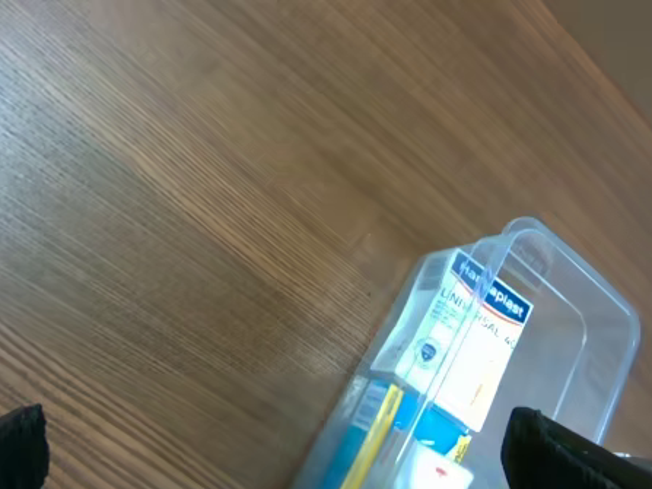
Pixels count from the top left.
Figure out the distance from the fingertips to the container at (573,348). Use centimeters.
33.4
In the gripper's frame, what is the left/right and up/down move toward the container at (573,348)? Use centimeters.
right: 21.8 and down: 13.6
